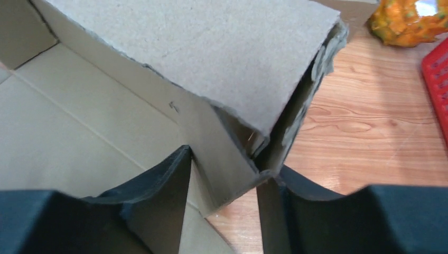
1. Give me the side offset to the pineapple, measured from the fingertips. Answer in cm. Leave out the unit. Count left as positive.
-22.5
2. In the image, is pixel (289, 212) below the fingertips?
yes
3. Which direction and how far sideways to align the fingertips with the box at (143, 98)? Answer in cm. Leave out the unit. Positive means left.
8.1
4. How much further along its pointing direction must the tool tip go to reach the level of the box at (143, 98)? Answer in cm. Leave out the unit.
10.2
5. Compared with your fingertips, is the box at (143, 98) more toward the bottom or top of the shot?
top
